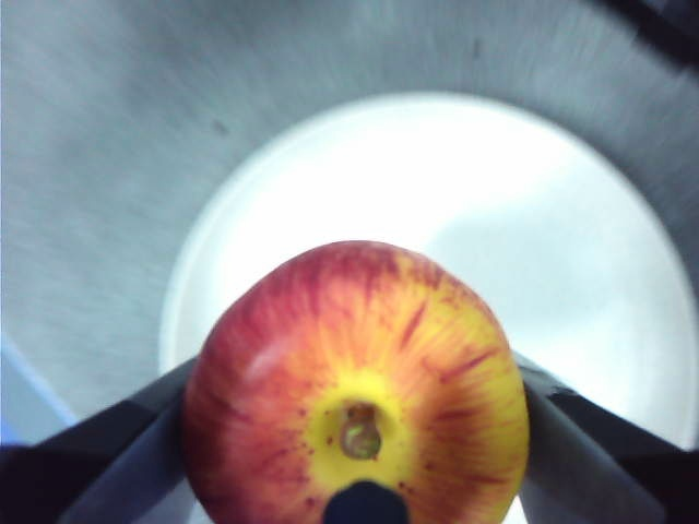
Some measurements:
Prompt: Give the pixel coordinates of a plate.
Response: <524, 229>

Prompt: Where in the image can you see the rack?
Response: Not found.

Prompt: Estimate the camera's range to the point at <496, 167>.
Response: 20.0 cm.

Prompt: Find an apple. Give the pixel, then the depth in centimetres.
Response: <356, 382>, 8.5 cm

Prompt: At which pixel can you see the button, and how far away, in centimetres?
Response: Not in frame.

Prompt: What distance separates the point at <232, 157> from the camera?
Response: 23.5 cm.

